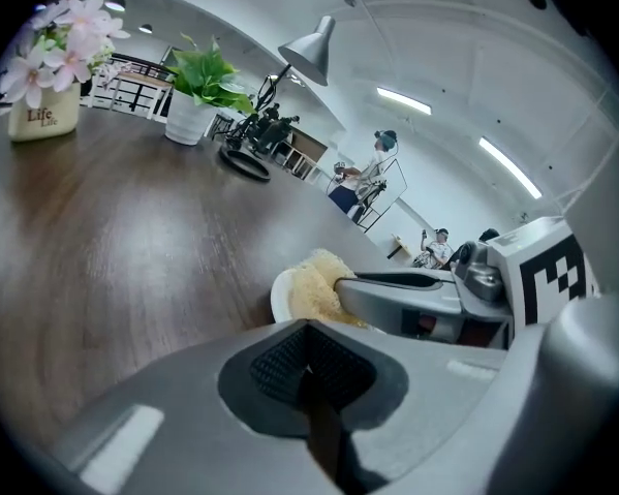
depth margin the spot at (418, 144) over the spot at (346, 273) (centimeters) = 262.5
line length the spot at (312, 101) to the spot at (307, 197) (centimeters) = 540.8
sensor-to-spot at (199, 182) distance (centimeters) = 18.2
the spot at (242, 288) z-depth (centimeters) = 12.1
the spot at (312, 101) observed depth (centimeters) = 375.2
